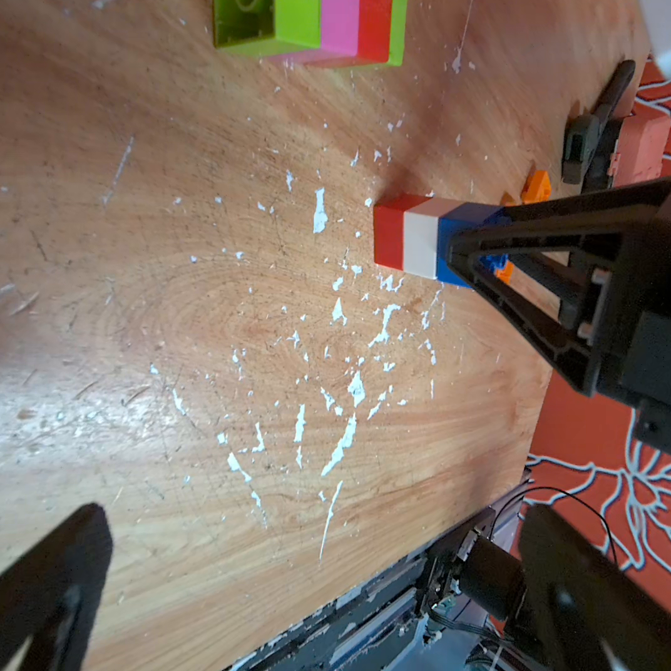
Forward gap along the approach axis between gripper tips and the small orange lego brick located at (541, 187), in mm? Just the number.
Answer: 319
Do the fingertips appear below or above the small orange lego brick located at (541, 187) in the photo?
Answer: below
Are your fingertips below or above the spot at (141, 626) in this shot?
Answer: above
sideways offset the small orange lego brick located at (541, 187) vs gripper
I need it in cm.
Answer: 20.9 to the right
